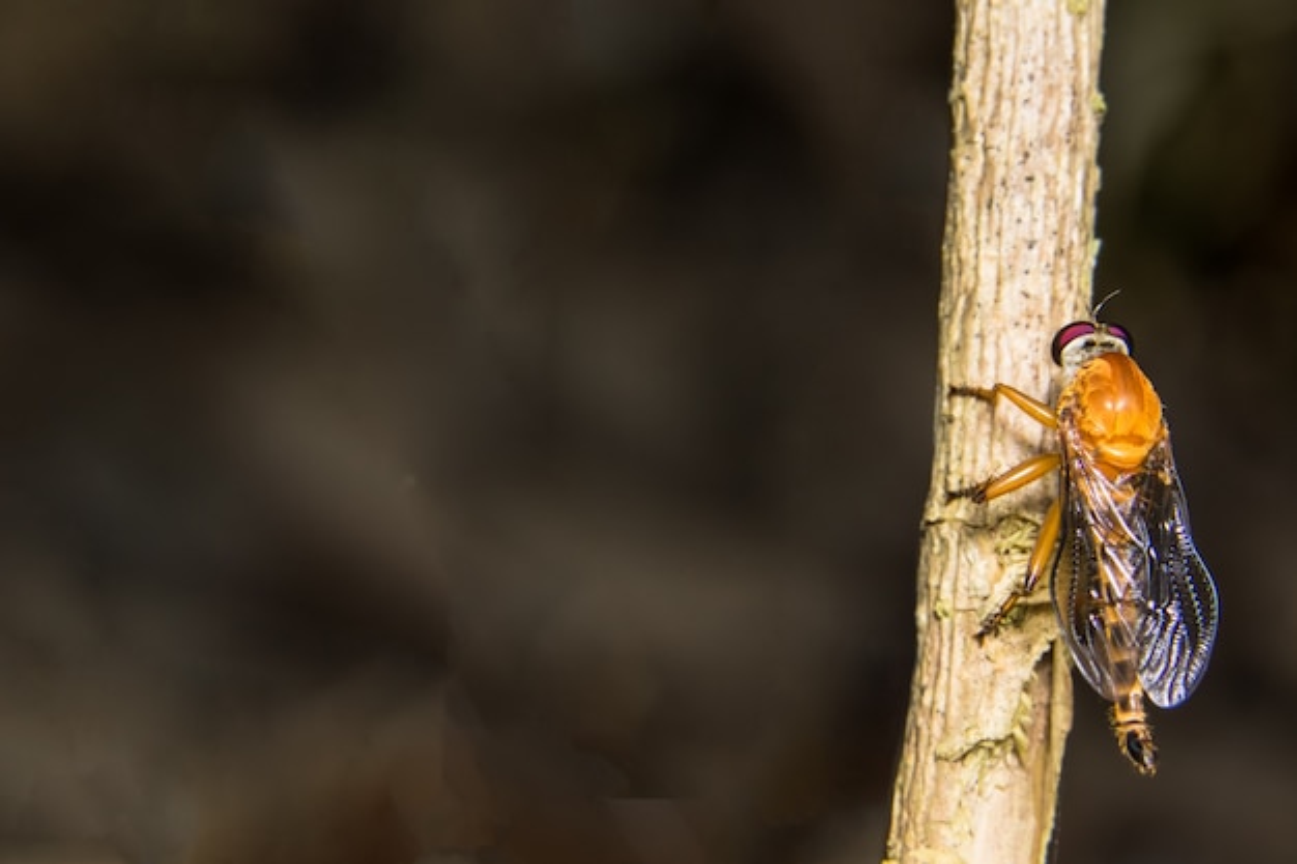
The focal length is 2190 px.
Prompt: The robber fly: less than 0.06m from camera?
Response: no

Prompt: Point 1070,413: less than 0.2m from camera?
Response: yes

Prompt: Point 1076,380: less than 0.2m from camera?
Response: yes

